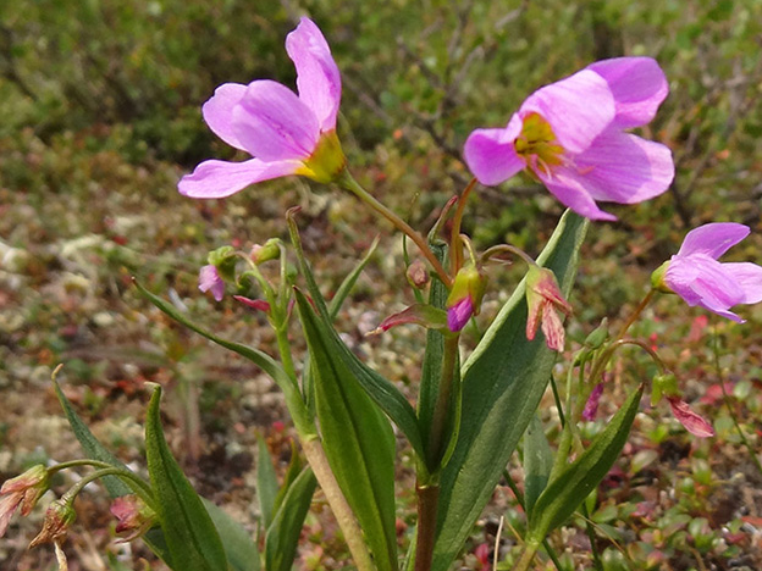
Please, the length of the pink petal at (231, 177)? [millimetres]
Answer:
It measures roughly 16 mm.
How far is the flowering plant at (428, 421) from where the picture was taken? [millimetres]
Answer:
Maybe 145 mm.
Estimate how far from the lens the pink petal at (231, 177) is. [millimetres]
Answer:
128 mm or so.
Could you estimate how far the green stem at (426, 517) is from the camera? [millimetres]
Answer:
Its depth is about 146 mm.
